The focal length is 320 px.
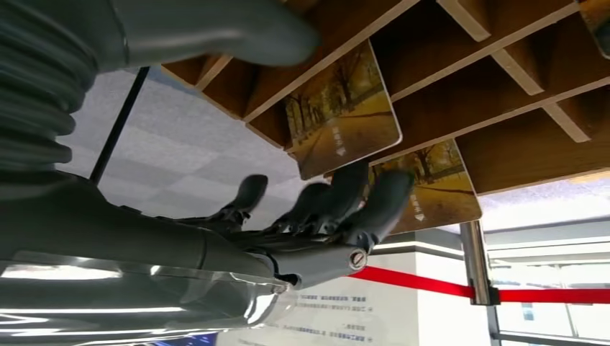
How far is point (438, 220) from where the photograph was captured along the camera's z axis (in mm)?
167

